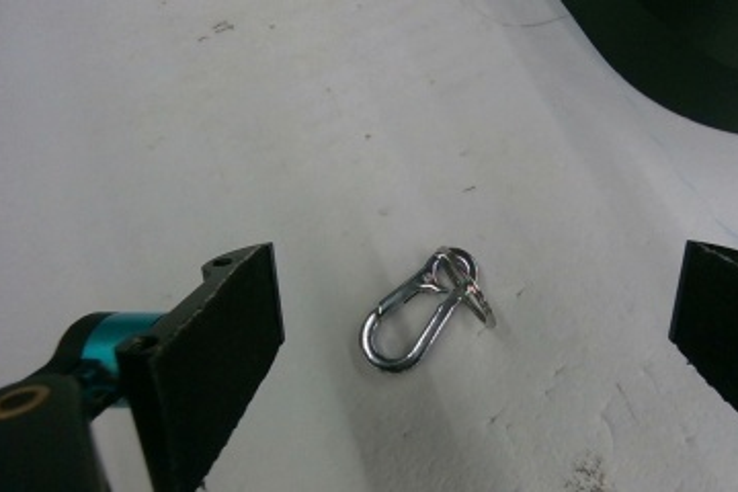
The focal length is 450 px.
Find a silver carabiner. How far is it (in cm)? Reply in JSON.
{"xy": [452, 259], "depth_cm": 15.0}
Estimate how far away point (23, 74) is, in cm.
18.0
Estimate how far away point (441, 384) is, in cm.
14.5
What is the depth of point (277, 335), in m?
0.097
